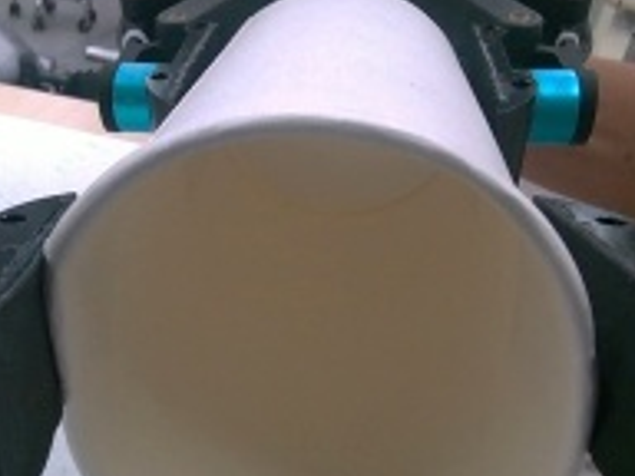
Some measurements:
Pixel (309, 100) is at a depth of 75 mm.
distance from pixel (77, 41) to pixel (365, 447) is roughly 3093 mm
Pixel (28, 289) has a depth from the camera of 79 mm.
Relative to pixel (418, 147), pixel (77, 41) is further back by 2827 mm.
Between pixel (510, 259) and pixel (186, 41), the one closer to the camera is pixel (510, 259).
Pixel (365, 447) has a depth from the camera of 98 mm.
